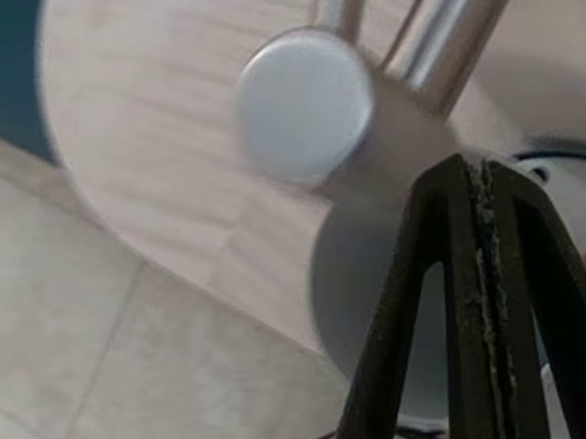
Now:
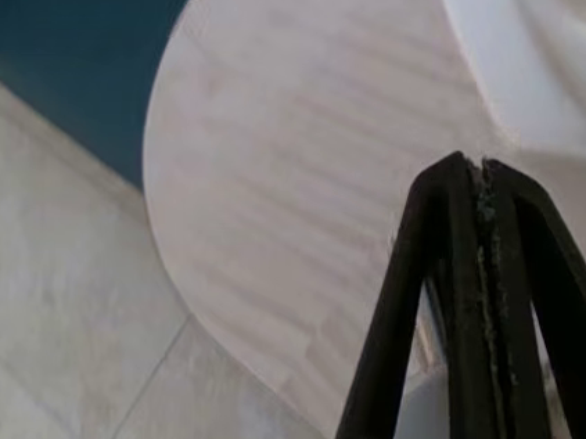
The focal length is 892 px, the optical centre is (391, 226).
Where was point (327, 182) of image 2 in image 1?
[222, 86]
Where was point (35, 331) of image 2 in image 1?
out of view
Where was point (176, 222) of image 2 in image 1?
[85, 153]
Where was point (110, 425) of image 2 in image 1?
[67, 415]
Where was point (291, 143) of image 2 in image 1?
[182, 57]
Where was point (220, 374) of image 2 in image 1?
[169, 344]
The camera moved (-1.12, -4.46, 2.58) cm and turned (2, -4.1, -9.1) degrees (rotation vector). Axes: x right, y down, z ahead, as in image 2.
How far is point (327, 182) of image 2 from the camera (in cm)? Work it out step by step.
Same point in image 1: (222, 86)
Lens distortion: small
Without the rotation = (222, 86) rotated by (-2, 4.1, 9.1) degrees = (309, 99)
Parallax in y = 99 - 182 = -83 px
Pixels from centre = 99 - 226 = -127 px
Depth = (focal length * move down - pixels from centre * move ahead) / parallax = (892 * (-4.46) - (-127) * 2.58) / (-83) = (-3978.32 - (-327.66)) / (-83) = -3650.66 / (-83) = 44.0 cm
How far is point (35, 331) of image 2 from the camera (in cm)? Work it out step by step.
Same point in image 1: out of view, so can't triangulate
Depth ~ 154.1 cm
